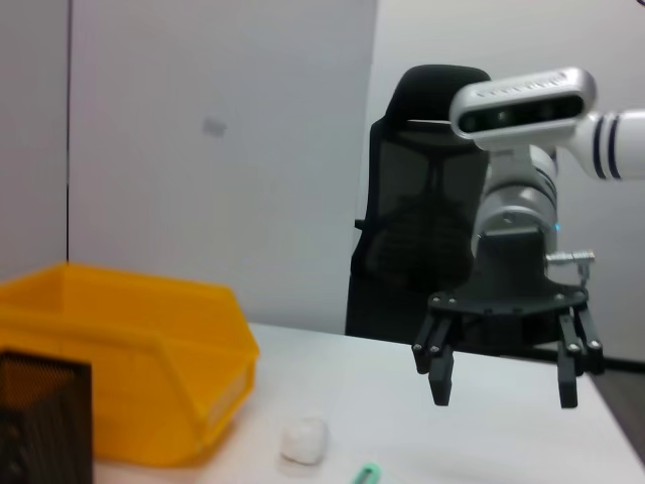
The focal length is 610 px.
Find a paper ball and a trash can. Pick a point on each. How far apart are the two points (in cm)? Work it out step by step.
Paper ball: at (305, 440), depth ≈ 50.8 cm
Trash can: at (132, 353), depth ≈ 46.8 cm
Offset across the image ≈ 15.3 cm
Depth offset = 50.8 - 46.8 = 4.0 cm
Total distance = sqrt(offset across the image^2 + depth offset^2) = sqrt(15.3^2 + 4.0^2) = 15.8 cm
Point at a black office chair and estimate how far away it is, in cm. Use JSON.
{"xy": [422, 202], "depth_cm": 216.0}
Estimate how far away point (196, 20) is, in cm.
79.1
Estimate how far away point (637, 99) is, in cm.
233.8
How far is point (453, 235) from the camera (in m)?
2.152
